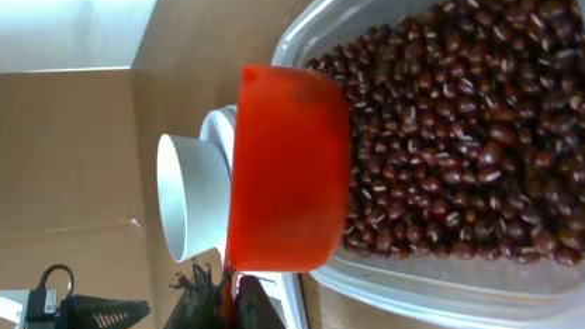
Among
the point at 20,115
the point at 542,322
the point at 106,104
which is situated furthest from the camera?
the point at 106,104

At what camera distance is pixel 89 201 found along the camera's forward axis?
3.730ft

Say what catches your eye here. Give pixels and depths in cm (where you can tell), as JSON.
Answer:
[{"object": "clear container", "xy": [447, 298]}, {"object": "red scoop", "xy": [287, 172], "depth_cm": 10.2}]

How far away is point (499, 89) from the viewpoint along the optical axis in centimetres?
16.2

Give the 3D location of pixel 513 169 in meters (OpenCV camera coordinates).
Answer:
(0.074, 0.001, 0.165)

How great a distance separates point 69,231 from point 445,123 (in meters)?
1.137

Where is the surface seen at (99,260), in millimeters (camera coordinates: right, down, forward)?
(-497, 248, 1137)

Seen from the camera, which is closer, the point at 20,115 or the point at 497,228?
the point at 497,228

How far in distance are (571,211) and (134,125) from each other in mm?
1187

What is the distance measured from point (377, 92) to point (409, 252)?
0.066 metres

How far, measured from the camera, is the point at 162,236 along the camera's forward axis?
3.158 ft

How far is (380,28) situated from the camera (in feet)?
0.620

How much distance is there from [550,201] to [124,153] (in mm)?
1167

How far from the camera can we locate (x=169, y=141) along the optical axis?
0.399 meters

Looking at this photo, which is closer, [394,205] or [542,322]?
[542,322]

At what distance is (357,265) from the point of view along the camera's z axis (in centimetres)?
19.7

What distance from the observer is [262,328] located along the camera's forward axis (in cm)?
7.1

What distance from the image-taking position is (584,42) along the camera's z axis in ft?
0.443
